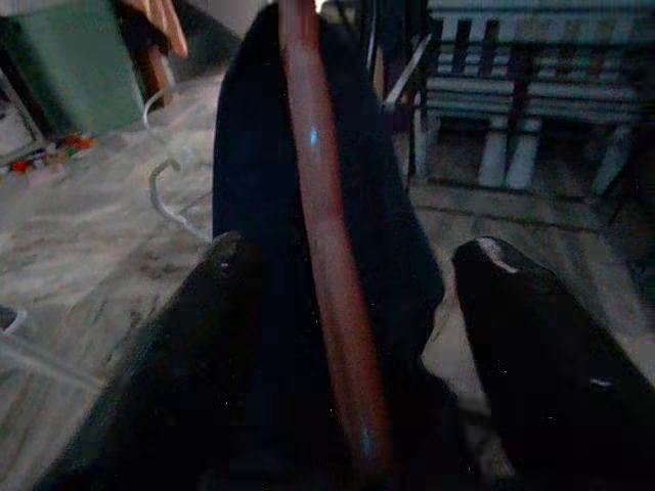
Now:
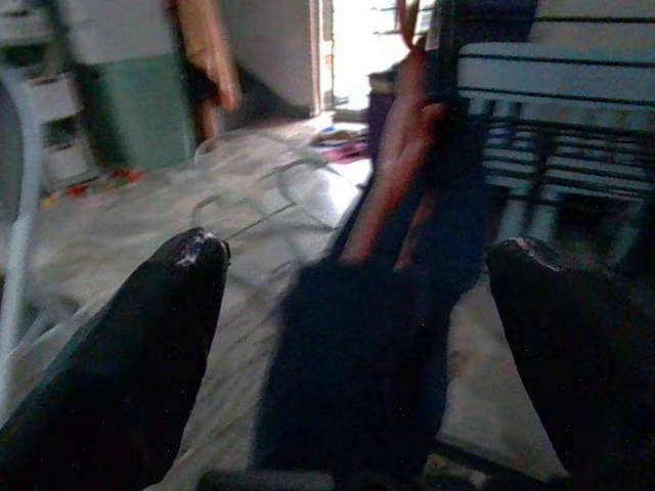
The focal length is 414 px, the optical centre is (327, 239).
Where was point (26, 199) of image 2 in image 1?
out of view
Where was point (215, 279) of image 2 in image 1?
on the gripper
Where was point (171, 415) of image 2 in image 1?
on the gripper
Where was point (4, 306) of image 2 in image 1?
out of view
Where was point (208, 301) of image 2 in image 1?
on the gripper
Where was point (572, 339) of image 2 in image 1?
on the gripper
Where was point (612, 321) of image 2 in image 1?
on the gripper
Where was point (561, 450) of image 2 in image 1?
on the gripper
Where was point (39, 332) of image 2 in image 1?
out of view
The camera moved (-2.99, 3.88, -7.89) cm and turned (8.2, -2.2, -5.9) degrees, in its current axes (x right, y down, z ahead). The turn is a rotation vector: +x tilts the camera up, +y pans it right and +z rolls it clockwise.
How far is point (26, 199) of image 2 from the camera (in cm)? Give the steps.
In image 1: out of view, so can't triangulate
Depth by eye ~ 51.5 cm
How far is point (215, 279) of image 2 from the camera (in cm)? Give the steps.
In image 1: it moves with the camera, so can't triangulate
Depth by eye ~ 9.1 cm
